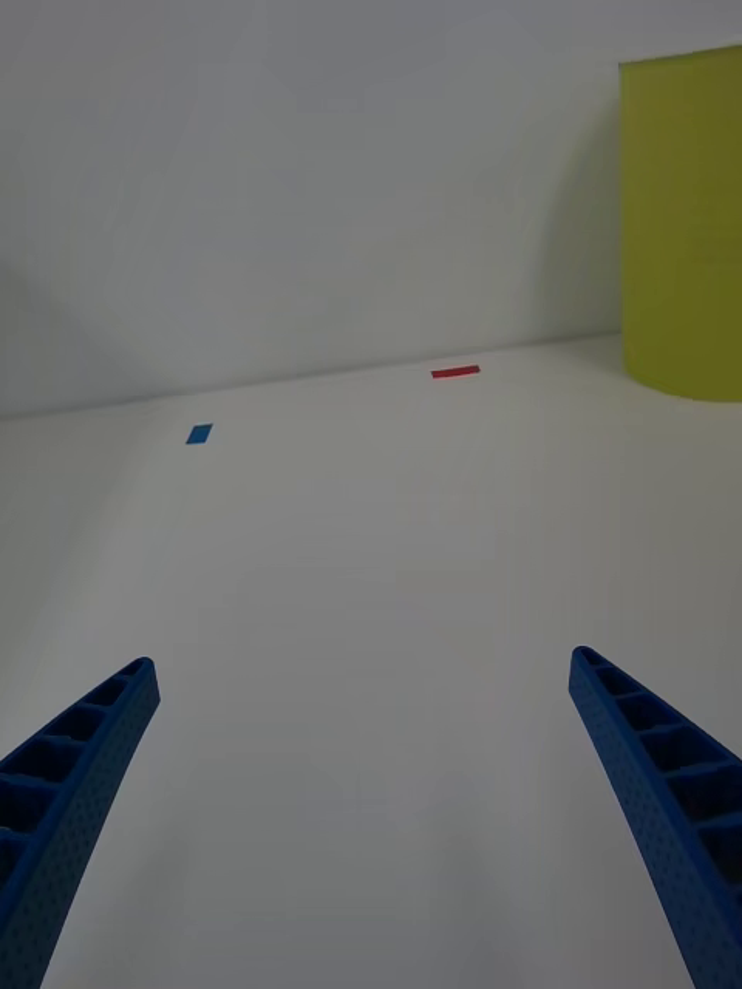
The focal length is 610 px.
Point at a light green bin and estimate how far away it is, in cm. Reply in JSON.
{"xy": [690, 232], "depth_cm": 40.4}
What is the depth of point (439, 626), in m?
0.313
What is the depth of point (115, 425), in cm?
58.7
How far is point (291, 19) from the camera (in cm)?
47.1
